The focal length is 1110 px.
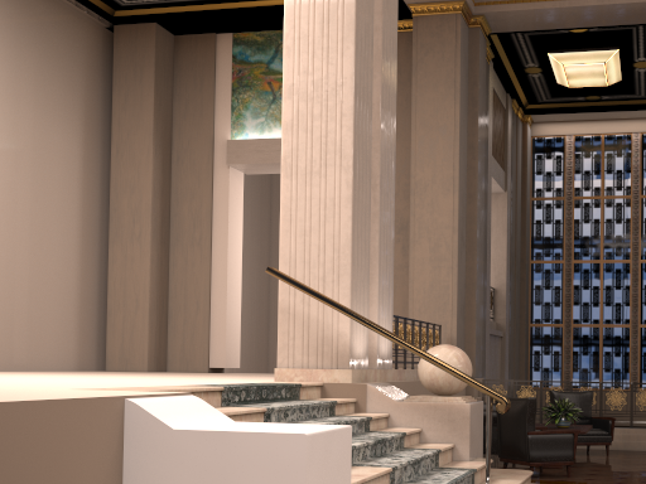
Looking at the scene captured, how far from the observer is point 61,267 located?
53.5ft

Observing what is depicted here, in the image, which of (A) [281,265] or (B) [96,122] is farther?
(B) [96,122]

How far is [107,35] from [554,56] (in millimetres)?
7387

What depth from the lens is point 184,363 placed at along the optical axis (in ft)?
57.3

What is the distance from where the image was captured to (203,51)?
18.0 metres

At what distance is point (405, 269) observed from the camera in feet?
54.6

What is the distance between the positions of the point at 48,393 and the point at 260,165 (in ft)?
40.2

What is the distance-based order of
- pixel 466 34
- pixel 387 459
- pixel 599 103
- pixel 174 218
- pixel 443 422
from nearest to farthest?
pixel 387 459 → pixel 443 422 → pixel 466 34 → pixel 174 218 → pixel 599 103

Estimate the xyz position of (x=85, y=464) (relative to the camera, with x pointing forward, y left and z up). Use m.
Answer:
(4.99, 1.07, -1.01)

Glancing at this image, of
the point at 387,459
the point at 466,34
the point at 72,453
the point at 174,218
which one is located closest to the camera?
the point at 72,453

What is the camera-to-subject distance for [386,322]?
11513 millimetres

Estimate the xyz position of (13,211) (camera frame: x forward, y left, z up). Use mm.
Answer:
(15153, 4162, 404)

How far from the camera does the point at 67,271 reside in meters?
16.5

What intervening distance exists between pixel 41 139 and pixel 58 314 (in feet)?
8.24

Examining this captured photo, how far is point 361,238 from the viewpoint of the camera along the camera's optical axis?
1055 centimetres

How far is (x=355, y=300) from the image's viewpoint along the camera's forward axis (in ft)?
33.8

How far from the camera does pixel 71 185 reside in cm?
1666

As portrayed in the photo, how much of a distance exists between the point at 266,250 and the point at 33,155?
9738mm

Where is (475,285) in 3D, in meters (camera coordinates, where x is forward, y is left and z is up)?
(16.32, -2.24, -0.64)

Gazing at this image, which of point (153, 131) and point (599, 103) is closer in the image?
point (153, 131)

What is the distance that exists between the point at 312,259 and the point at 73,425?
18.1 ft

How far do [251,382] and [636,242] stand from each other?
1505 cm

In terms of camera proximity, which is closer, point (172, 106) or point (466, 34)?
point (466, 34)
